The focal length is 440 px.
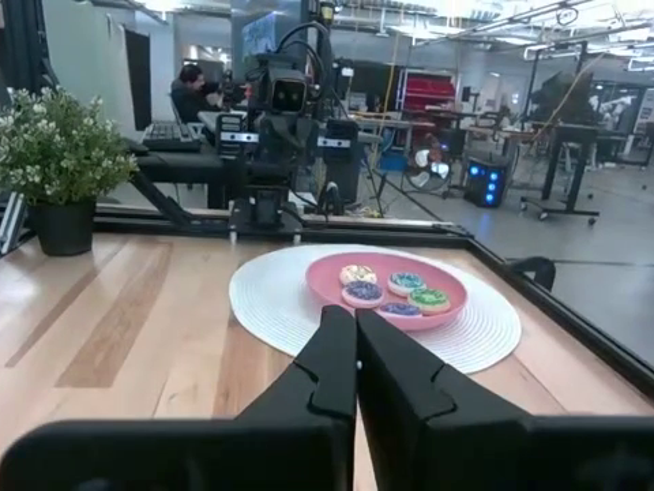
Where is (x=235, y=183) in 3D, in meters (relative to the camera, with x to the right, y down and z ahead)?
(-0.161, -0.108, 0.766)

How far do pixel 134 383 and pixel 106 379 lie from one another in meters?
0.024

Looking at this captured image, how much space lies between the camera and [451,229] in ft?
2.804

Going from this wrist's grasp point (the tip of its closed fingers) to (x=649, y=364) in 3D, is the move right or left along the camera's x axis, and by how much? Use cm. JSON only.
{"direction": "right", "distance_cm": 31.7}

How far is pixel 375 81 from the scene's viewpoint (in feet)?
12.484

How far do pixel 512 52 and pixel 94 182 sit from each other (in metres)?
4.199

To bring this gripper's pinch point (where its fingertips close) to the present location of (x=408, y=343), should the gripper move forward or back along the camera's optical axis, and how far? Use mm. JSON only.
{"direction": "back", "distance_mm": 26}

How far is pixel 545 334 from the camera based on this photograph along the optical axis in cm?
52.3

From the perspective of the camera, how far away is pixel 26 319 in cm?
44.3

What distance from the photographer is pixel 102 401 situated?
0.341 meters

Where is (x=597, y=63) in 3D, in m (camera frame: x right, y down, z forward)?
(2.283, -1.538, 3.802)

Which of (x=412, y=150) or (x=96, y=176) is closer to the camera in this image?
(x=96, y=176)

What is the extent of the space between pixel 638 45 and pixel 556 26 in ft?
2.112

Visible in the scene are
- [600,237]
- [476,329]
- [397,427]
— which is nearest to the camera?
[397,427]

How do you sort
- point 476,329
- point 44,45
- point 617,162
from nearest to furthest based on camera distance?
point 476,329, point 44,45, point 617,162

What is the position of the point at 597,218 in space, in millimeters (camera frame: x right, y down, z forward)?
(2388, -234, 3977)

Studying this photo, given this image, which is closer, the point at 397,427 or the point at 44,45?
the point at 397,427

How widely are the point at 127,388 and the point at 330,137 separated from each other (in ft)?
1.330

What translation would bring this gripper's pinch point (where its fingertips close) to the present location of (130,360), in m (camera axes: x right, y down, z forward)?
(-0.187, 0.087, 0.287)

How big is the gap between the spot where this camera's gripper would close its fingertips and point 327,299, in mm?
389

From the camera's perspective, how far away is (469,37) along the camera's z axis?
12.928ft

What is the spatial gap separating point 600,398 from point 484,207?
390.4 centimetres

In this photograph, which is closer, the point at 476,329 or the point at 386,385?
the point at 386,385

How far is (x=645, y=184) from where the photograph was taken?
377.7 centimetres

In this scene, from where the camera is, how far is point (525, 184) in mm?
4134

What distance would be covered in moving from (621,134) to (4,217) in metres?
4.481

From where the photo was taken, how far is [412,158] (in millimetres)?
4028
